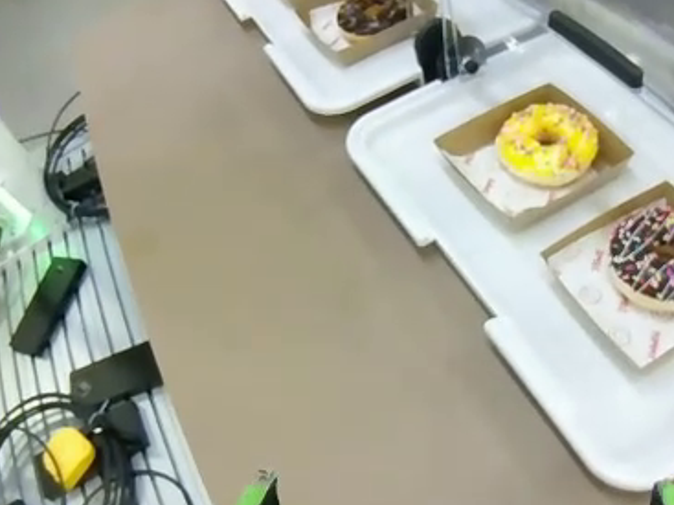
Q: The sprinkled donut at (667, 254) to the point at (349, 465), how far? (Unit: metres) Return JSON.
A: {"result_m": 0.304}
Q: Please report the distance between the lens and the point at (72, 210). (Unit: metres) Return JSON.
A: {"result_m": 0.960}
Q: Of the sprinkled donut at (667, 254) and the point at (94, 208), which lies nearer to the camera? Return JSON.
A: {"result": "sprinkled donut at (667, 254)"}
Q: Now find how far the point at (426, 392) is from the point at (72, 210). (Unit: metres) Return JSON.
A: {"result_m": 0.674}
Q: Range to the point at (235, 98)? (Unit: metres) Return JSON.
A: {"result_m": 0.800}
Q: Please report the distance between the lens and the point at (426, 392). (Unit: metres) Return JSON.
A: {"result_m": 0.511}
